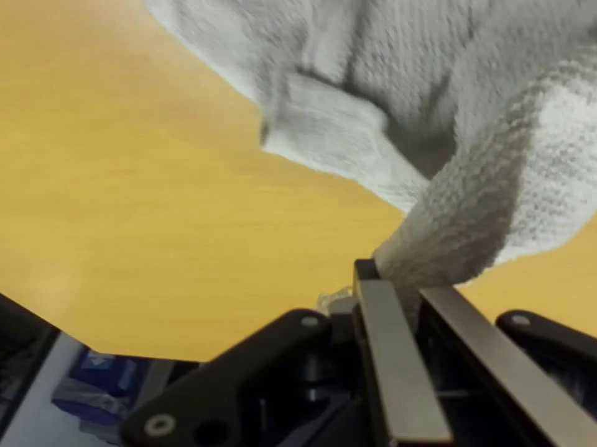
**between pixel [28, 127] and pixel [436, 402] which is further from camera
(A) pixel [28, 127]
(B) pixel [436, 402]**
A

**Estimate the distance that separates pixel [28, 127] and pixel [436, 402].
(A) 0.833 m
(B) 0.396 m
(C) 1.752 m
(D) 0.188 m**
B

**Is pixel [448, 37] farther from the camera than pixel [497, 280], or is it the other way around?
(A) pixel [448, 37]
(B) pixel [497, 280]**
B

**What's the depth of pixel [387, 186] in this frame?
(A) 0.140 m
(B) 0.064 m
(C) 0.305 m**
C

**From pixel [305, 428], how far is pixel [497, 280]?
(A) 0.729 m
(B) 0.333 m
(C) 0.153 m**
B

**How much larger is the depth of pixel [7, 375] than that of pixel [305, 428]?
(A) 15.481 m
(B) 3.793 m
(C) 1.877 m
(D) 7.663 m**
B

